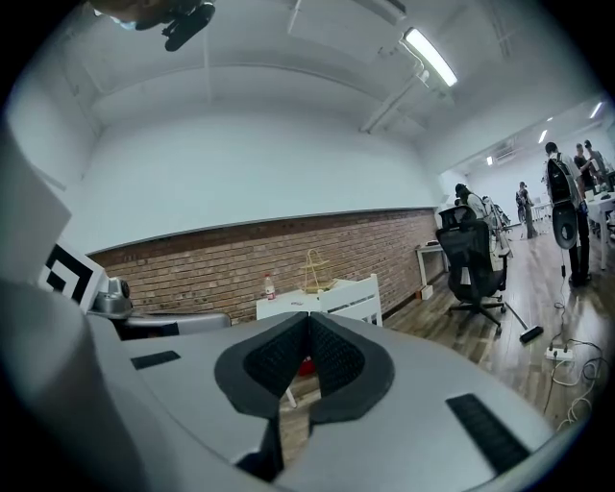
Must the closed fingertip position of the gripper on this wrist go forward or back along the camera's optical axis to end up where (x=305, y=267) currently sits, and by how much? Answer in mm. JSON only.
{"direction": "forward", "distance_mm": 1022}

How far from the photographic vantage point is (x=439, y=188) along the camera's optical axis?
229.0 centimetres

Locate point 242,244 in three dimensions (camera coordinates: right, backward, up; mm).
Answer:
(-596, -1237, -10)

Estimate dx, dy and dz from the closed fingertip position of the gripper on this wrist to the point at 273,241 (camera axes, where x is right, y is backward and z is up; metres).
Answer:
(-0.329, -1.231, 0.070)

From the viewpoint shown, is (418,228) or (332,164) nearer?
(332,164)

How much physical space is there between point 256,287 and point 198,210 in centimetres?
82.1

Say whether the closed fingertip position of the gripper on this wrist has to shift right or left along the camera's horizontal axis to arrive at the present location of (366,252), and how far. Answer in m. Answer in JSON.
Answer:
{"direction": "right", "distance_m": 0.697}

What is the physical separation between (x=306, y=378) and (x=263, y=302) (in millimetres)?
788

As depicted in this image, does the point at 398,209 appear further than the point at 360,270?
Yes

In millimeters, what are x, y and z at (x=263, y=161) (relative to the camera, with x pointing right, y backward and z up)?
(-441, -1273, 791)

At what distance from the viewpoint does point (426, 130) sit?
2.121 metres

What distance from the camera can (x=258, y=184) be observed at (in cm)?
123.0

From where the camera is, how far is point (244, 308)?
3.776ft

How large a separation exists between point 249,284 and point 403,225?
7.379ft

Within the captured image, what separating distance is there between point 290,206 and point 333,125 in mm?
1458

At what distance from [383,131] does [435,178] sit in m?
1.438

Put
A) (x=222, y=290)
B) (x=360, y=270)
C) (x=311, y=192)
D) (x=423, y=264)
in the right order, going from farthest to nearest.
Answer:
(x=423, y=264)
(x=360, y=270)
(x=311, y=192)
(x=222, y=290)

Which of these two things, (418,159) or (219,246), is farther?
(418,159)

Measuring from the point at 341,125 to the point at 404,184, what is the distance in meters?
1.342

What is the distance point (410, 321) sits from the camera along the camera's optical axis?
4.662ft

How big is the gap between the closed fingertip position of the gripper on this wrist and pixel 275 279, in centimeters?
125.0

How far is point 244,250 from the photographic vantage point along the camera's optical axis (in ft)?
4.056

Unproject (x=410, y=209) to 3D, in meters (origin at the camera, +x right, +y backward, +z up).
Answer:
(1.720, -2.152, 0.585)

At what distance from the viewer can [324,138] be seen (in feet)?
5.206

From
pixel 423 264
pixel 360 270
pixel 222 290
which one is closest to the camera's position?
pixel 222 290

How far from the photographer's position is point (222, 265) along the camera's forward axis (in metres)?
1.150

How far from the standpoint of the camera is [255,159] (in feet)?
4.086
